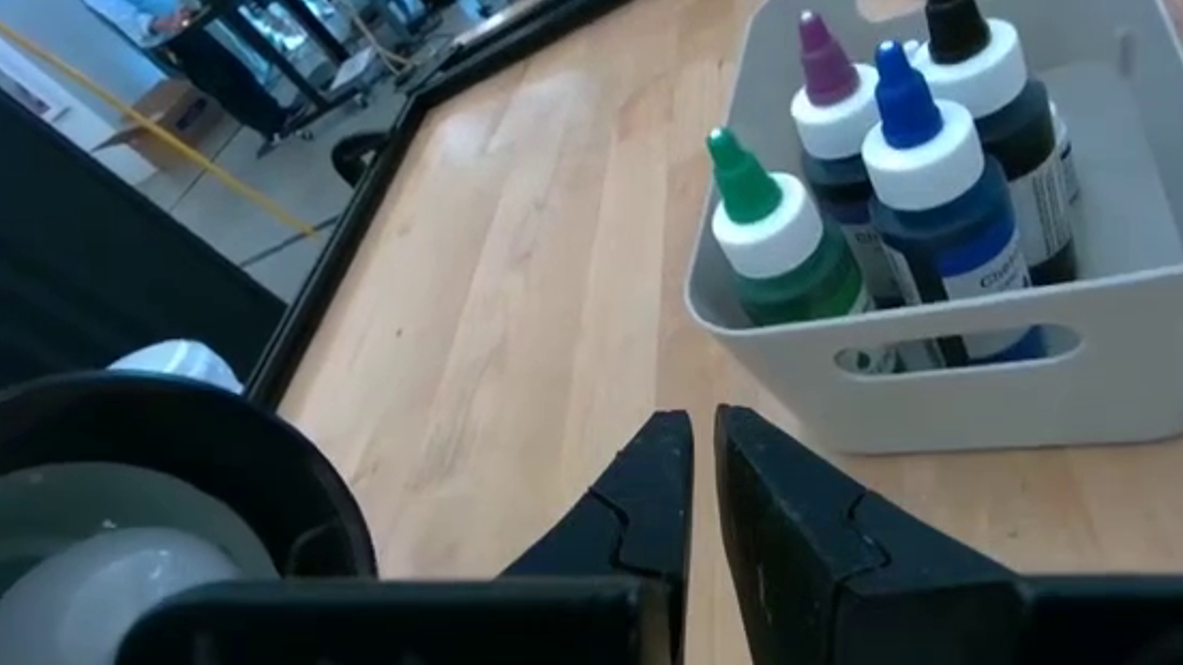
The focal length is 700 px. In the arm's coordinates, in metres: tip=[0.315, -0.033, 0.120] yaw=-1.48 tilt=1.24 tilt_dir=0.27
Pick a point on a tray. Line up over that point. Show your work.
Tray: pixel (1141, 318)
Going straight down, the gripper lands: below the picture
Gap right in the picture ≈ 0.082 m
Gap up in the picture ≈ 0.041 m
Picture right, in the arm's axes = (cos(yaw), sin(yaw)) = (cos(-1.48), sin(-1.48)) = (0.091, -0.996)
Picture up, in the arm's axes = (-sin(yaw), cos(yaw)) = (0.996, 0.091)
Move = gap right × picture right + gap up × picture up = 0.082 × (0.091, -0.996) + 0.041 × (0.996, 0.091) = (0.048, -0.078) m
New position = tip + move = (0.315, -0.033) + (0.048, -0.078) = (0.363, -0.111) m
Length of the move = √(0.048² + (-0.078)²) = 0.092 m
Lined up before the move (within 0.02 m)? 0.092 ≥ 0.02, so no
